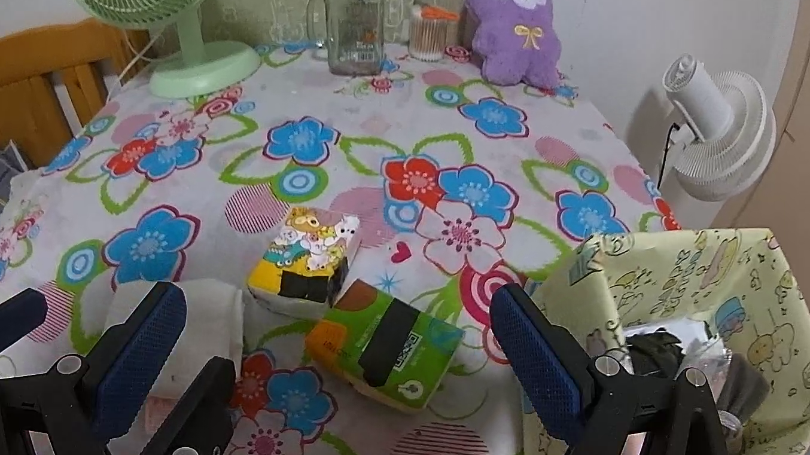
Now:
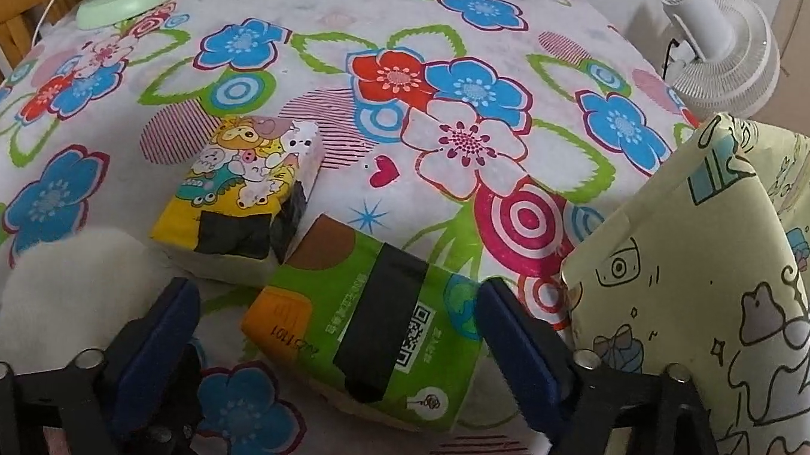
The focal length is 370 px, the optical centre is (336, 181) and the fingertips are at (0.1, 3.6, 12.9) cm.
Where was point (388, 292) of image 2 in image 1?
[394, 325]
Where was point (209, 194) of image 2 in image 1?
[287, 260]
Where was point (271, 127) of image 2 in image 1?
[328, 218]
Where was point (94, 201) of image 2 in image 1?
[189, 252]
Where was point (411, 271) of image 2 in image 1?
[410, 314]
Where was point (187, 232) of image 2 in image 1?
[272, 283]
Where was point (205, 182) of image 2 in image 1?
[284, 251]
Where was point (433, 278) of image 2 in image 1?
[423, 319]
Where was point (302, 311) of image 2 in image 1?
[341, 333]
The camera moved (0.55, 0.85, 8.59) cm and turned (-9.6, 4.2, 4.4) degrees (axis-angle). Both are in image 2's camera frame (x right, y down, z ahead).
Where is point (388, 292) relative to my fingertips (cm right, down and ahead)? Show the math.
Match in image 1: (394, 325)
Lens distortion: too large to triangulate
Estimated depth ≈ 11.0 cm
Right of the camera = (x - centre x) · depth / focal length = (388 - 336) · 11.0 / 370 = 1.5 cm
Down from the camera = (y - centre y) · depth / focal length = (292 - 181) · 11.0 / 370 = 3.3 cm
Offset = (right, down, depth) - fingertips = (1.5, 3.3, 11.0) - (0.1, 3.6, 12.9) = (1.4, -0.3, -1.9) cm
Would the fingertips close on that exact spot? yes
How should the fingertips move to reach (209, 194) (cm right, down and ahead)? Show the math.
Match in image 1: (287, 260)
Lens distortion: small
With the camera's turn undone = (287, 260) rotated by (9.6, -4.2, -4.4) degrees = (264, 202)
Disparity in x = 264 - 209 = 55 px
Pixels from centre = 264 - 336 = -72 px
Depth = (focal length · move right - pixels from centre · move ahead) / disparity = (370 · 0.55 - (-72) · 8.59) / 55 = (203.5 - (-618.48)) / 55 = 821.98 / 55 = 14.9 cm
Right of the camera ≈ -5.4 cm
Down from the camera ≈ 0.5 cm
Offset = (right, down, depth) - fingertips = (-5.4, 0.5, 14.9) - (0.1, 3.6, 12.9) = (-5.5, -3.1, 2.0) cm
Would the fingertips close on that exact spot? no
